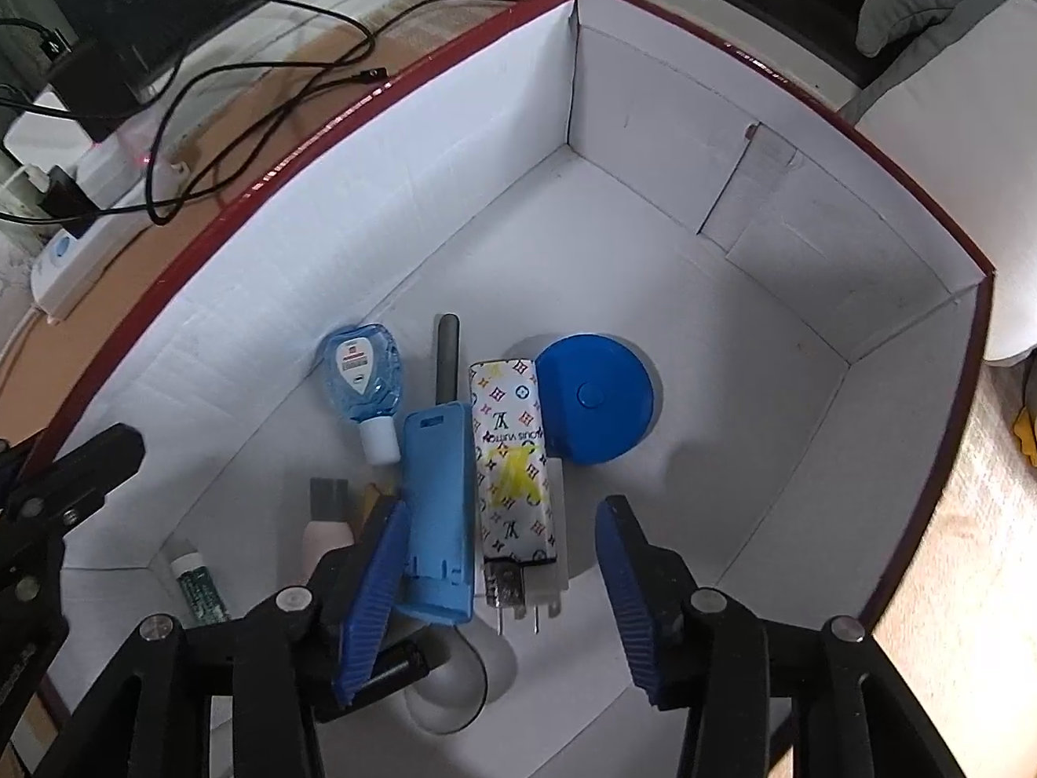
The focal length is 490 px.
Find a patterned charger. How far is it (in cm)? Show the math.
Location: (518, 466)
Endpoints: (499, 361), (520, 563)
Span in pixels = sqrt((520 - 499)**2 + (563 - 361)**2) = 203 px
Real span ~ 6.7 cm
Depth = focal length * real span / span in pixels = 490 * 6.7 / 203 = 16.2 cm
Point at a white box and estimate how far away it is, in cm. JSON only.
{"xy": [773, 341], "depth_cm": 19.7}
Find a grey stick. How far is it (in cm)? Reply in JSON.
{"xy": [449, 360], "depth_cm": 19.6}
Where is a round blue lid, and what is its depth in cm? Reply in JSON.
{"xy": [597, 399], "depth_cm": 17.8}
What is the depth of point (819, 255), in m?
0.165
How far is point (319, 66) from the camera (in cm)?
25.1
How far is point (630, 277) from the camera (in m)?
0.208
